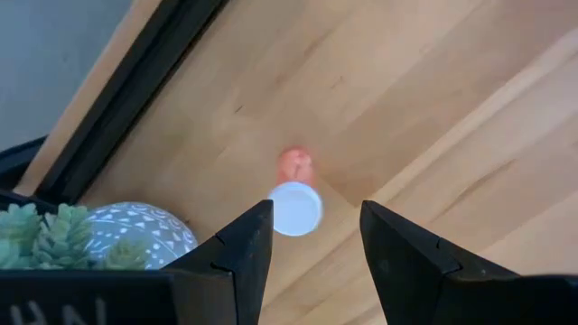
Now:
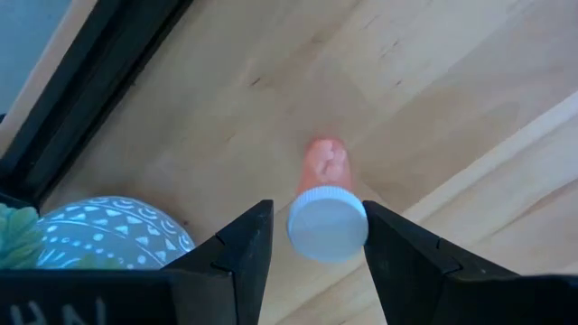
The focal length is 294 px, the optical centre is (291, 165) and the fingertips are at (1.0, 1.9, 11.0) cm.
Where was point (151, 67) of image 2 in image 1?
[160, 99]
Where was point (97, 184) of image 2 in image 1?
[117, 193]
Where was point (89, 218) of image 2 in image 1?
[115, 217]
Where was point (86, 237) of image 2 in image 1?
[114, 231]
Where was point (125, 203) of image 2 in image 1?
[141, 206]
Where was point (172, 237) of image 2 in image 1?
[177, 231]
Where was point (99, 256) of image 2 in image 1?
[125, 244]
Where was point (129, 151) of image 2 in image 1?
[143, 166]
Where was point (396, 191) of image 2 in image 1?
[352, 188]
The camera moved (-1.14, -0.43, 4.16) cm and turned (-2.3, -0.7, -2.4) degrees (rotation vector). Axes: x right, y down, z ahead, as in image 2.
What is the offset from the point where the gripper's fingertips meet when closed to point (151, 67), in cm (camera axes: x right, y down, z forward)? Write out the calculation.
In image 1: (160, 99)
Lens distortion: small
With the camera's turn undone = (160, 99) rotated by (2.3, 0.7, 2.4) degrees = (166, 81)
Shift in x = 166 - 151 = 15 px
Pixels from centre = 166 - 291 = -125 px
Depth = (focal length * move right - pixels from centre * move ahead) / shift = (294 * (-1.14) - (-125) * 4.16) / 15 = (-335.16 - (-520)) / 15 = 184.84 / 15 = 12.3 cm
Right of the camera = (x - centre x) * depth / focal length = (151 - 291) * 12.3 / 294 = -5.9 cm
Down from the camera = (y - centre y) * depth / focal length = (67 - 165) * 12.3 / 294 = -4.1 cm
Offset = (right, down, depth) - fingertips = (-5.9, -4.1, 12.3) - (1.0, 1.9, 11.0) = (-6.9, -6.0, 1.3) cm
Between the fingers? no
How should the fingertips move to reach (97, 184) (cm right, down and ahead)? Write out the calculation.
In image 1: (117, 193)
Lens distortion: small
With the camera's turn undone = (117, 193) rotated by (2.3, 0.7, 2.4) degrees = (121, 174)
Shift in x = 121 - 97 = 24 px
Pixels from centre = 121 - 291 = -170 px
Depth = (focal length * move right - pixels from centre * move ahead) / shift = (294 * (-1.14) - (-170) * 4.16) / 24 = (-335.16 - (-707.2)) / 24 = 372.04 / 24 = 15.5 cm
Right of the camera ≈ -10.4 cm
Down from the camera ≈ 1.0 cm
Offset = (right, down, depth) - fingertips = (-10.4, 1.0, 15.5) - (1.0, 1.9, 11.0) = (-11.4, -0.9, 4.5) cm
Between the fingers? no
